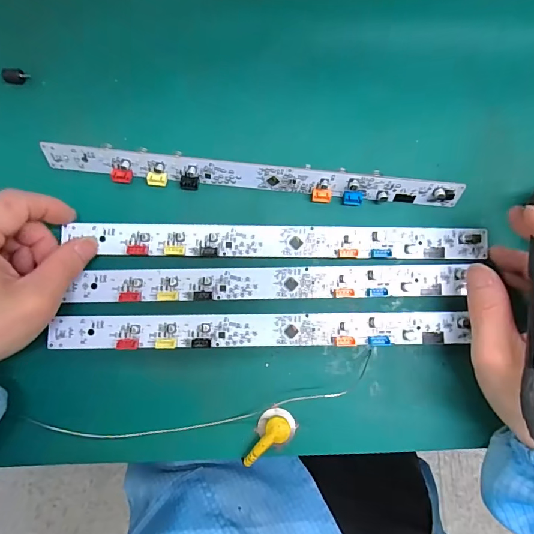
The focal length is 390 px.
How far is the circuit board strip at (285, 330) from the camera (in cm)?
25.6
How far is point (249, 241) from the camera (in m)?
0.261
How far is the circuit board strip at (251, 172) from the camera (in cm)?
26.6
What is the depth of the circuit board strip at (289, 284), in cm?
26.0
